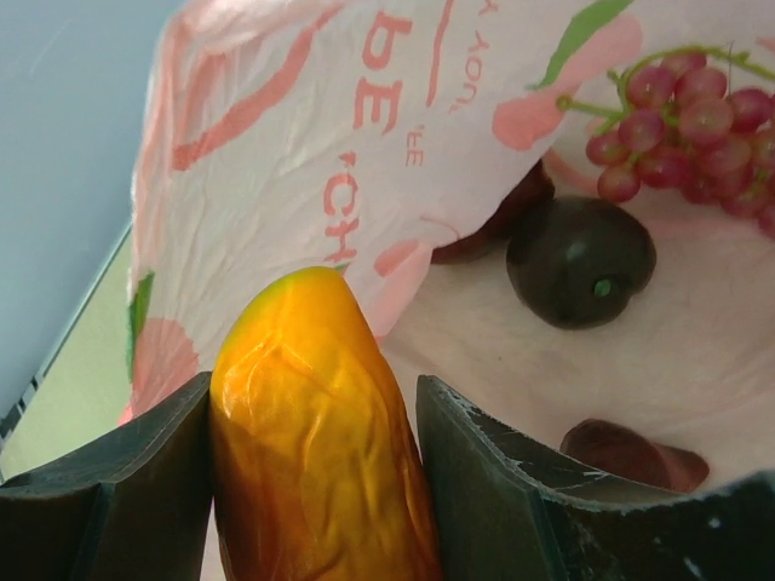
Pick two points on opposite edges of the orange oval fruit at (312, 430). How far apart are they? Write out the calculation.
Physical size ≈ 4.4 cm
Endpoints: (212, 442), (408, 420)
Apparent size = √((408 - 212)² + (442 - 420)²) = 197 px
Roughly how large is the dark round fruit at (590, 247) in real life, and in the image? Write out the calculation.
Physical size ≈ 6.0 cm
Endpoints: (530, 308), (626, 212)
Apparent size = √((626 - 530)² + (308 - 212)²) = 136 px
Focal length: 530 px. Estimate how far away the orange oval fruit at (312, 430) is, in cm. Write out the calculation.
Depth = focal length × physical size / apparent size = 530 × 4.4 / 197 = 11.8 cm
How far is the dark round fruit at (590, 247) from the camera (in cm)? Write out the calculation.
Depth = focal length × physical size / apparent size = 530 × 6.0 / 136 = 23.4 cm
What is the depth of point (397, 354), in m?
0.325
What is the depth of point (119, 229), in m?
0.589
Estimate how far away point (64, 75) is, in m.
0.480
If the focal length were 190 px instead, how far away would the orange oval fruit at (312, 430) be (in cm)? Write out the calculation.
Depth = focal length × physical size / apparent size = 190 × 4.4 / 197 = 4.2 cm
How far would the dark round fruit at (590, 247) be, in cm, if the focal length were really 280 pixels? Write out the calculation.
Depth = focal length × physical size / apparent size = 280 × 6.0 / 136 = 12.4 cm
